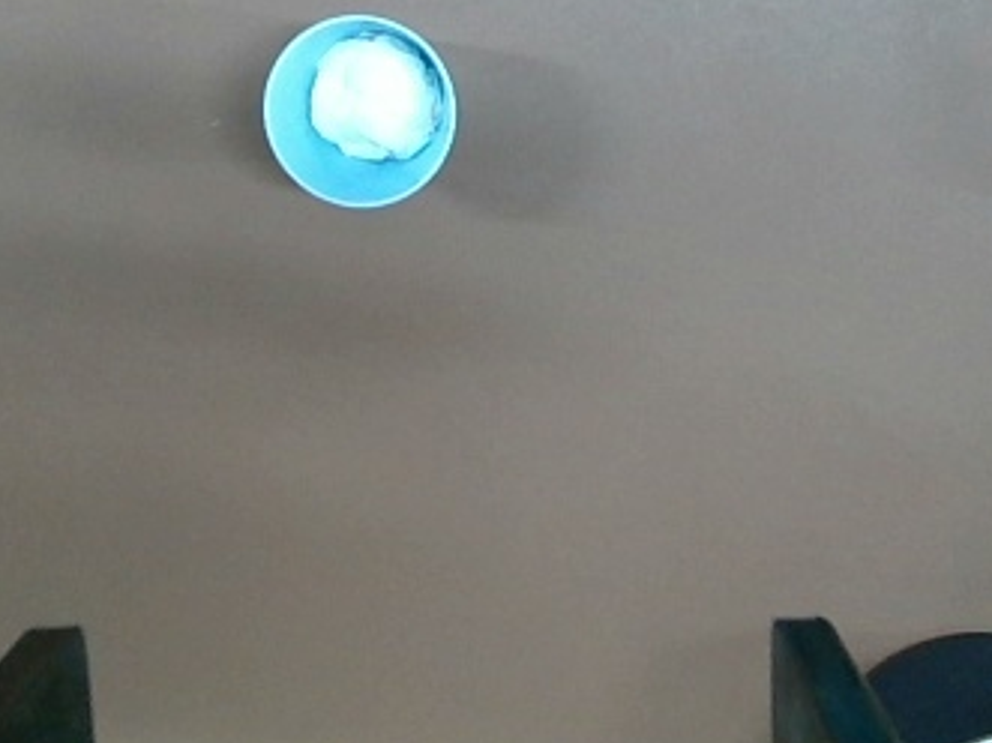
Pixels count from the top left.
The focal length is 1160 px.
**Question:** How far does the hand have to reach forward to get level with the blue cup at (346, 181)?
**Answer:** 14.0 inches

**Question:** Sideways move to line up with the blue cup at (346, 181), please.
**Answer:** 2.3 inches to the left

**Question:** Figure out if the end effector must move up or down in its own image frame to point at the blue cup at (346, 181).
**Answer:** up

